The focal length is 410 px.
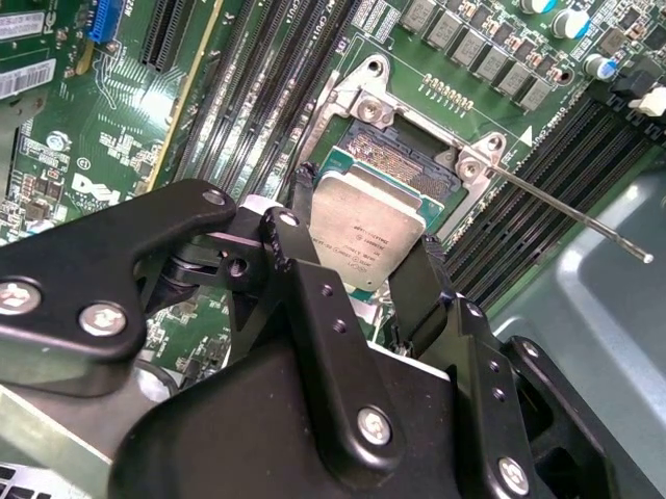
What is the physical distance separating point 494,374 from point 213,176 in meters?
0.125

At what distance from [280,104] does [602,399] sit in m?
0.160

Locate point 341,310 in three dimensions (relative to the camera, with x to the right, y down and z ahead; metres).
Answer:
(0.002, 0.013, 0.084)

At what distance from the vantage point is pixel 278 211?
4.47 inches

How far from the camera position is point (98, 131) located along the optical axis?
0.514 ft

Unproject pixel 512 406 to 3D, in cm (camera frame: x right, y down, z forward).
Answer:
(3.8, 3.3, 8.5)

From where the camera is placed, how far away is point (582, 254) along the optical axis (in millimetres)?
185

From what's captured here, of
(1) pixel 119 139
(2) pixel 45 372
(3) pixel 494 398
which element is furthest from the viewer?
(1) pixel 119 139

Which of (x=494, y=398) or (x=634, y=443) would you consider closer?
(x=494, y=398)

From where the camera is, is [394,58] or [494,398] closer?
[494,398]

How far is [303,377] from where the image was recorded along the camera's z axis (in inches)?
2.83

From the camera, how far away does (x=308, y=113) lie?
0.153 meters

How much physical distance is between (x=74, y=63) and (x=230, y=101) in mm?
49

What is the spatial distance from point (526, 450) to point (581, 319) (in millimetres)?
118

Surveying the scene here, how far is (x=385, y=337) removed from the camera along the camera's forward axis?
0.705ft

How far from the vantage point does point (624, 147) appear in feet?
0.524

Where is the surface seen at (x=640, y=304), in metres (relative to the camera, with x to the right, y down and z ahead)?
(0.117, 0.022, 0.154)

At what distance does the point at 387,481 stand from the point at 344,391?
1.5cm

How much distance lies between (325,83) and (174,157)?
60mm

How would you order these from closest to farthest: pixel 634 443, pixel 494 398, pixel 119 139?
pixel 494 398 < pixel 634 443 < pixel 119 139

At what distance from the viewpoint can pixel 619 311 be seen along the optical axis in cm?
16.0

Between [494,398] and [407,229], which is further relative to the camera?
[407,229]

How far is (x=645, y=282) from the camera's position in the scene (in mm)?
156
